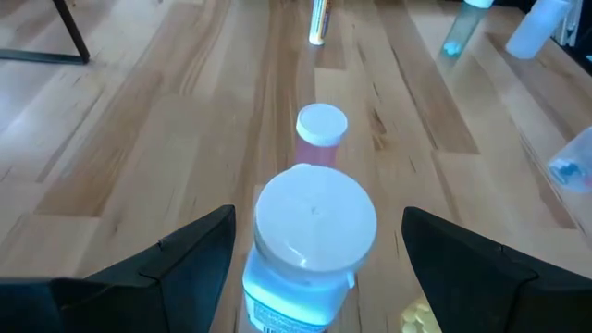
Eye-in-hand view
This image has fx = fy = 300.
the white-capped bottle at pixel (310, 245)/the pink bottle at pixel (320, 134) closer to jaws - the white-capped bottle
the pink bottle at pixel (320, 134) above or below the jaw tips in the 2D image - above
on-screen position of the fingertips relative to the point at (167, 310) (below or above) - above
